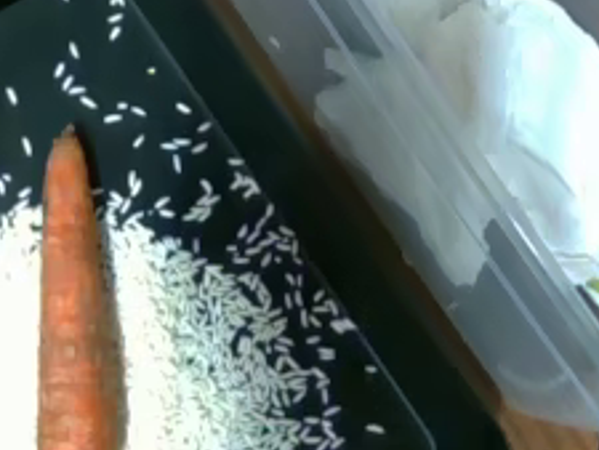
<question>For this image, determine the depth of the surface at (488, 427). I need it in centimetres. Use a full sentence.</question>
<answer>From where the picture was taken, the surface at (488, 427) is about 32.9 cm away.</answer>
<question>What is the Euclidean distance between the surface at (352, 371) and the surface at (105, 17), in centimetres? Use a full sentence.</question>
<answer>Going straight from the surface at (352, 371) to the surface at (105, 17) covers 17.1 cm.</answer>
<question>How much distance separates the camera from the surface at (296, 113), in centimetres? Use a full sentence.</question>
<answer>Seen from the camera, the surface at (296, 113) lies at a depth of 35.6 cm.</answer>
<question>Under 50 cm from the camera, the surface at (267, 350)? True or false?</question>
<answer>True.</answer>
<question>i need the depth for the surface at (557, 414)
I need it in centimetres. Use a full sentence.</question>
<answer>The camera is separated from the surface at (557, 414) by 34.9 cm.</answer>
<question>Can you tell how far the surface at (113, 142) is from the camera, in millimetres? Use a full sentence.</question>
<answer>The surface at (113, 142) lies at roughly 329 mm from the camera.</answer>
